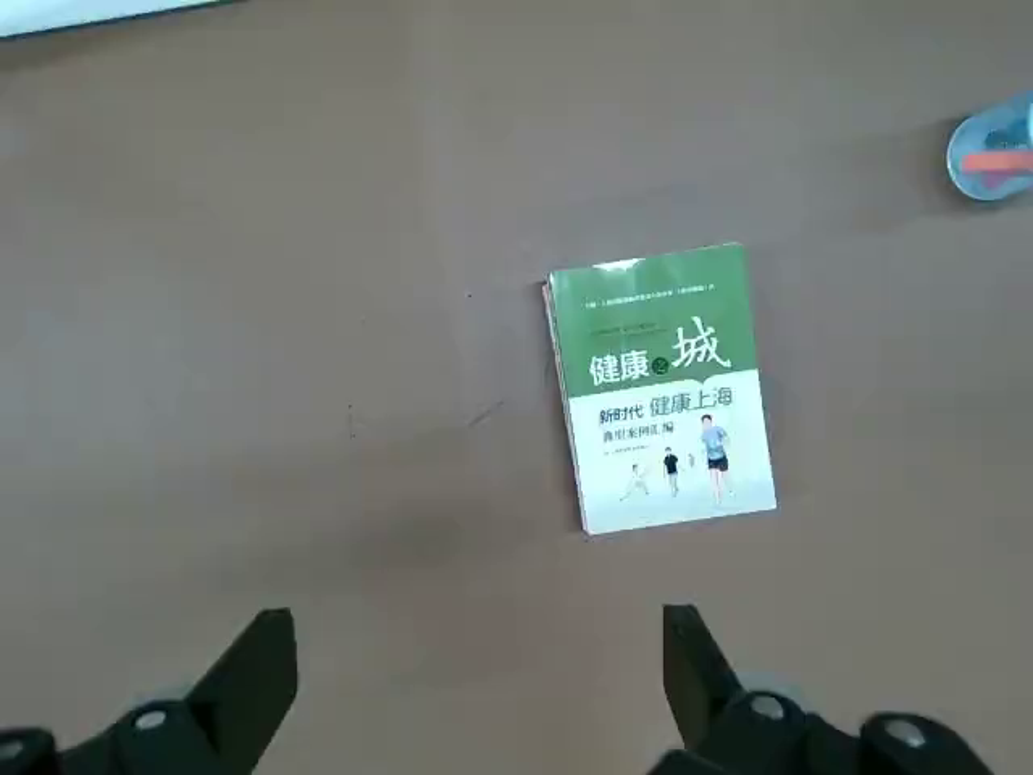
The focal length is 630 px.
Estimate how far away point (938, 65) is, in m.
0.58
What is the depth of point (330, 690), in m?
0.62
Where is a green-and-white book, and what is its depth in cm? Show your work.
Location: (662, 388)
Endpoints: (642, 259), (679, 521)
Span in pixels = √((679 - 642)² + (521 - 259)²) = 265 px
Real span ≈ 23.8 cm
Distance = focal length · real span / span in pixels = 630 · 23.8 / 265 = 56.6 cm
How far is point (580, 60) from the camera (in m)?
0.58
